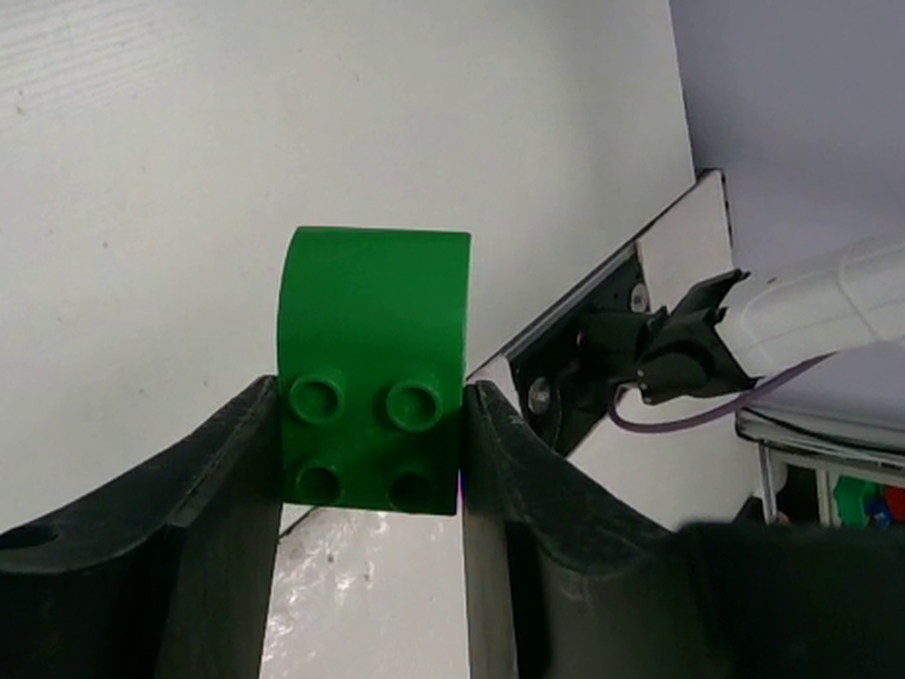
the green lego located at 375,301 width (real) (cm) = 3.0
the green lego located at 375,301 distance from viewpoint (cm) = 12.4
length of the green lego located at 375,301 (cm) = 4.8
